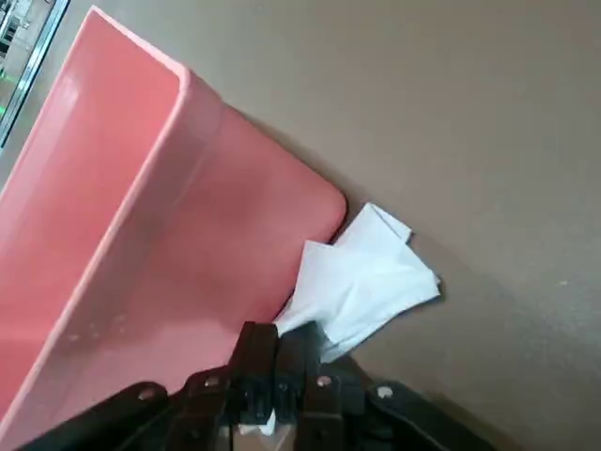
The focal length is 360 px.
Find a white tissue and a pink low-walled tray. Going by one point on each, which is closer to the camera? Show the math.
White tissue: at (355, 282), depth ≈ 17.0 cm
Pink low-walled tray: at (157, 221), depth ≈ 11.9 cm
Depths: 11.9 < 17.0
Closer: pink low-walled tray
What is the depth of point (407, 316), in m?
0.150
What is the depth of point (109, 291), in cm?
12.2
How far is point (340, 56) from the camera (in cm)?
22.5
